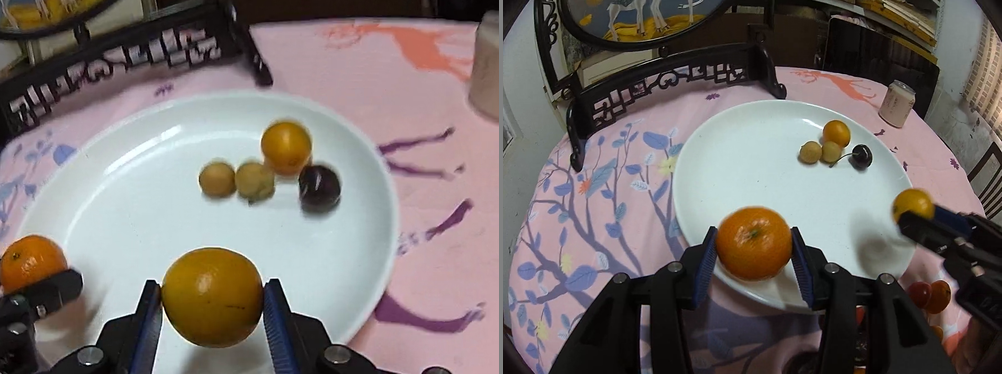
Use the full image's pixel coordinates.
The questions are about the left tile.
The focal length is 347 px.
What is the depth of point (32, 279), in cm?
16.4
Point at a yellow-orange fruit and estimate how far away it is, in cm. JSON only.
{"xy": [213, 297], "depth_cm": 10.6}
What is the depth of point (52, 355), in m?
0.181
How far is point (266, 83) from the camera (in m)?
0.354
